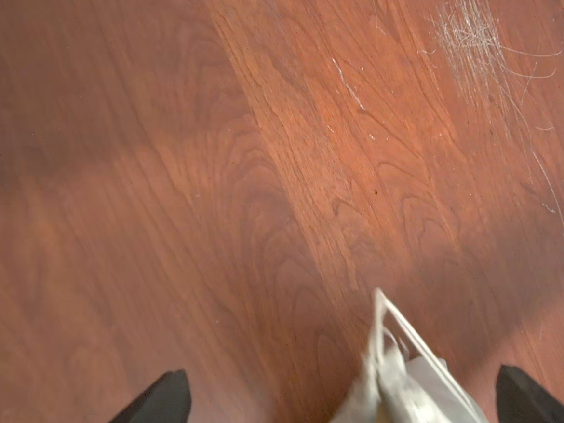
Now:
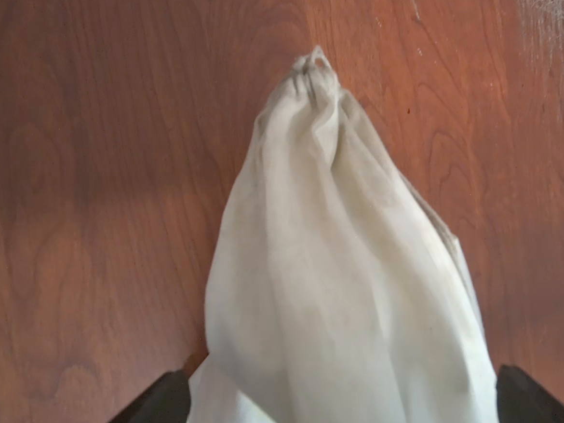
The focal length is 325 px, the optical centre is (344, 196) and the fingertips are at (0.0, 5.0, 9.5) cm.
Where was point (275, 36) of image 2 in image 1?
[249, 183]
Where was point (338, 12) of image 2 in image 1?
[295, 137]
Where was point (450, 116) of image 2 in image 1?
[412, 179]
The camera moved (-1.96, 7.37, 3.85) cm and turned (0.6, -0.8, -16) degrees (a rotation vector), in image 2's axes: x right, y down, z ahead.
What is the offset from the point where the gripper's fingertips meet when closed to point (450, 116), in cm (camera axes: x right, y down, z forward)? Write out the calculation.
Match in image 1: (412, 179)
Lens distortion: small
Without the rotation = (412, 179) rotated by (-0.6, 0.8, 16) degrees = (418, 202)
Shift in y = 202 - 116 = 86 px
Pixels from centre = 202 - 196 = 6 px
Depth = (focal length * move down - pixels from centre * move ahead) / shift = (325 * 7.37 - 6 * 3.85) / 86 = (2395.25 - 23.1) / 86 = 2372.15 / 86 = 27.6 cm
Right of the camera ~ 9.0 cm
Down from the camera ~ -6.4 cm
From the fingertips = (right, down, depth) - fingertips = (9.0, -6.4, 27.6) - (0.0, 5.0, 9.5) = (9.0, -11.4, 18.1) cm
Would closing now pinch that exact spot? no
